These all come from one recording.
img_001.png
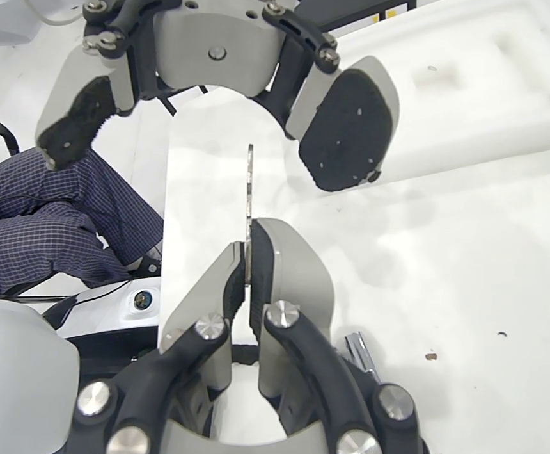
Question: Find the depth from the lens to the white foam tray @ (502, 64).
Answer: 337 mm.

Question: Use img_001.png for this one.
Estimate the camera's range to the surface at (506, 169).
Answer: 320 mm.

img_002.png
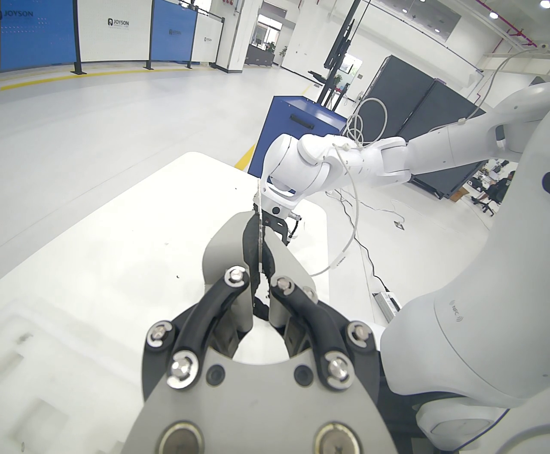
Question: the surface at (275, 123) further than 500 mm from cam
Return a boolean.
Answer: True

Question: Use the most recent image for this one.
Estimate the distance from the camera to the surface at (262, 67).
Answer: 6283 mm.

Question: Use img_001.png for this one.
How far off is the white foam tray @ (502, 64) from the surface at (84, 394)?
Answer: 450 mm.

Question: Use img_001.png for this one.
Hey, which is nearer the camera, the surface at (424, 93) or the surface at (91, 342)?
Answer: The surface at (424, 93).

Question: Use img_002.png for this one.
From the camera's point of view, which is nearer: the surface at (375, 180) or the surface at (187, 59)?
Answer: The surface at (375, 180).

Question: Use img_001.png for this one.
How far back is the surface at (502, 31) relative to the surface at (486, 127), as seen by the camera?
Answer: 48 mm.

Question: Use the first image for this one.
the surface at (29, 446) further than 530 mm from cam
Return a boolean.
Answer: False

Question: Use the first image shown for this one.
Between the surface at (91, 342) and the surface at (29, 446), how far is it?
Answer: 430 mm.

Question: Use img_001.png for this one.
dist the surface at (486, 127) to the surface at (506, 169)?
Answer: 51 mm.

